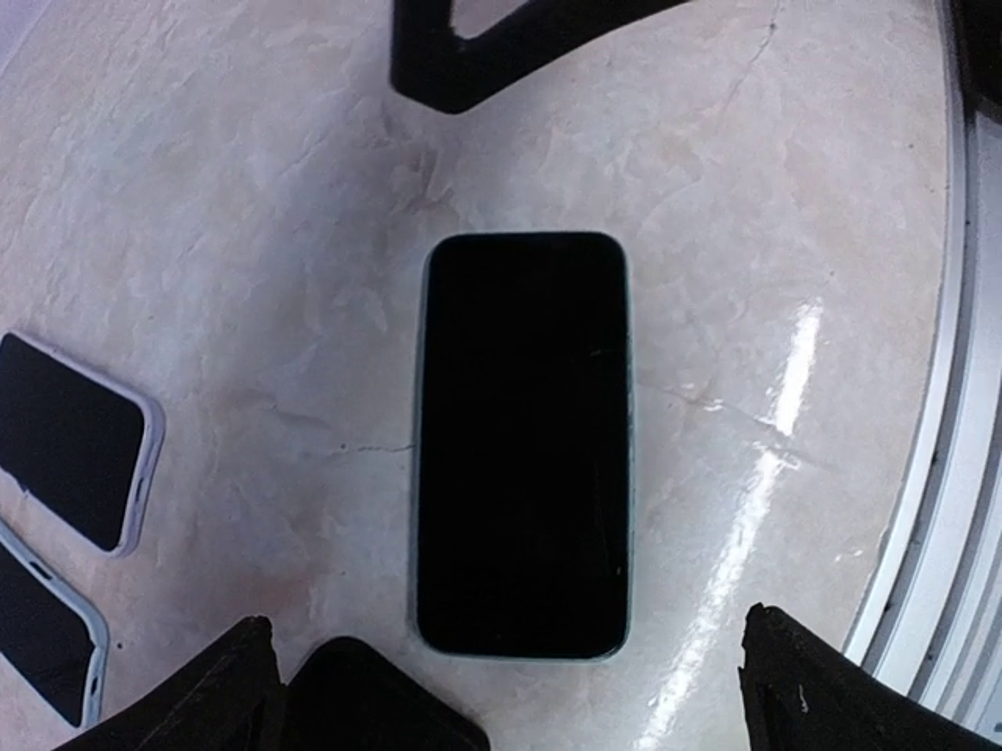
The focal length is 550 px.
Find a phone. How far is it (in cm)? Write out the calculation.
Pixel: (523, 438)
Edges: (418, 445), (630, 445)
Apparent size = 630 - 418 = 212 px
Real size ≈ 6.9 cm
Depth = focal length · real size / apparent size = 550 · 6.9 / 212 = 17.9 cm
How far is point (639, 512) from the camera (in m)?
0.18
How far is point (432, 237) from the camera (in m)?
0.20
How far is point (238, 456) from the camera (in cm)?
20.2
